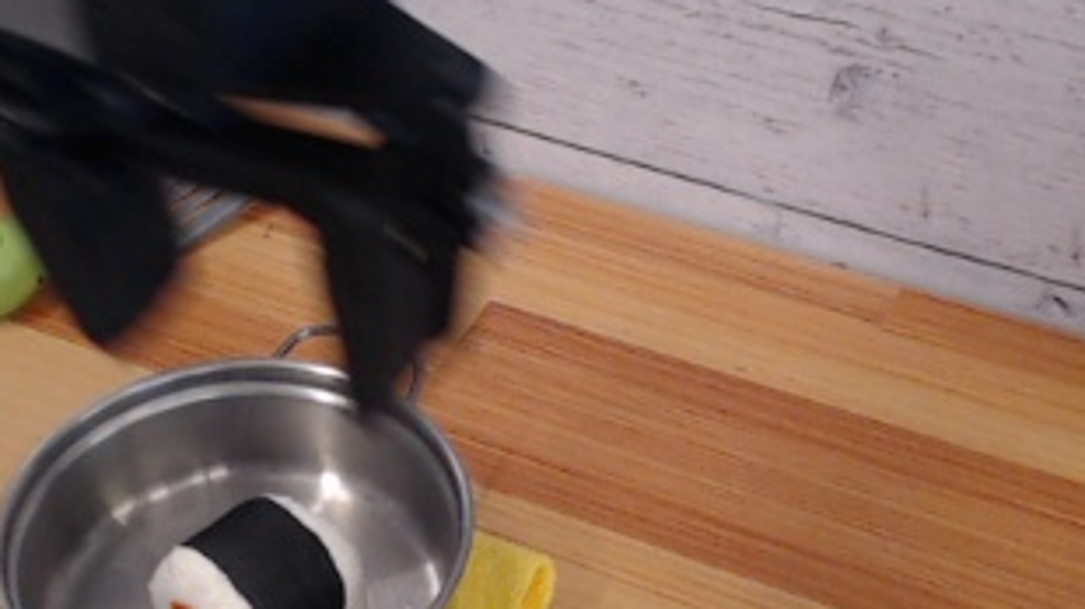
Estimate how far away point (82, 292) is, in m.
0.367
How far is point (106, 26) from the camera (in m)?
0.317
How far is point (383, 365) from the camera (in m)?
0.340
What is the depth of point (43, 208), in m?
0.352
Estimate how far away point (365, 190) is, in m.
0.315
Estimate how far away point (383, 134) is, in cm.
31.7
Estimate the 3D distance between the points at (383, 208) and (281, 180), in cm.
2.6
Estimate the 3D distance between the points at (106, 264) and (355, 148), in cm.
7.0
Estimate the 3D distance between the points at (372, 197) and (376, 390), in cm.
4.2
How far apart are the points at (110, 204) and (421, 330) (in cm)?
5.9
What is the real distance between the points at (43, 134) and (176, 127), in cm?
2.4
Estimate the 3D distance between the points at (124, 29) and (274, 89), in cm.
2.5
